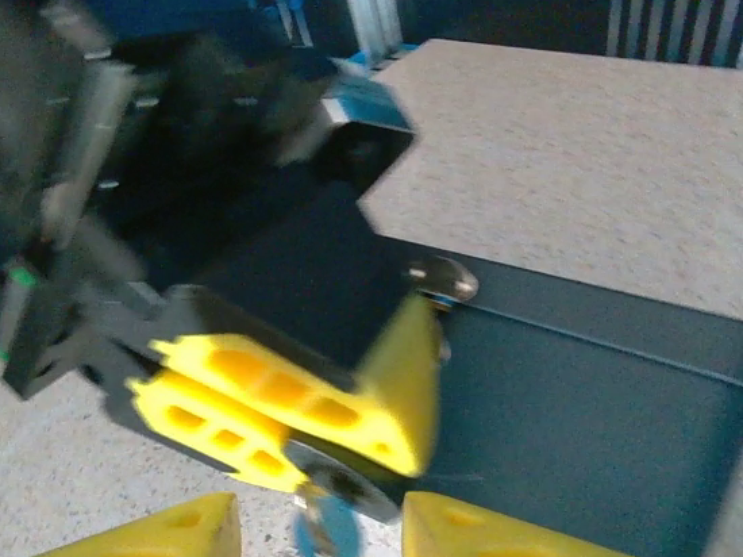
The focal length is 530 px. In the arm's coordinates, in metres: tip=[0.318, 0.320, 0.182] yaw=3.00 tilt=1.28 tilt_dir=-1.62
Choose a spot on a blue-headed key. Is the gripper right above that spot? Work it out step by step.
Blue-headed key: at (331, 541)
Spot straight below the gripper: below the picture
Offset right in the picture ~ -0.006 m
Offset up in the picture ~ 0.009 m
Picture right, in the arm's axes = (cos(yaw), sin(yaw)) = (cos(3.00), sin(3.00)) = (-0.990, 0.141)
Picture up, in the arm's axes = (-sin(yaw), cos(yaw)) = (-0.141, -0.990)
Move = offset right * picture right + offset up * picture up = -0.006 * (-0.990, 0.141) + 0.009 * (-0.141, -0.990) = (0.005, -0.010) m
New position = tip + move = (0.318, 0.320) + (0.005, -0.010) = (0.323, 0.310) m
Distance to move = sqrt(0.005**2 + (-0.010)**2) = 0.011 m
Lined up (within 0.02 m)? 0.011 < 0.02, so yes
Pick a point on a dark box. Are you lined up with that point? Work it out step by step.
Dark box: at (581, 385)
Spot straight below the gripper: below the picture
Offset right in the picture ~ 0.060 m
Offset up in the picture ~ 0.043 m
Picture right, in the arm's axes = (cos(yaw), sin(yaw)) = (cos(3.00), sin(3.00)) = (-0.990, 0.141)
Picture up, in the arm's axes = (-sin(yaw), cos(yaw)) = (-0.141, -0.990)
Move = offset right * picture right + offset up * picture up = 0.060 * (-0.990, 0.141) + 0.043 * (-0.141, -0.990) = (-0.065, -0.034) m
New position = tip + move = (0.318, 0.320) + (-0.065, -0.034) = (0.253, 0.286) m
Distance to move = sqrt((-0.065)**2 + (-0.034)**2) = 0.073 m
Lined up (within 0.02 m)? 0.073 >= 0.02, so no
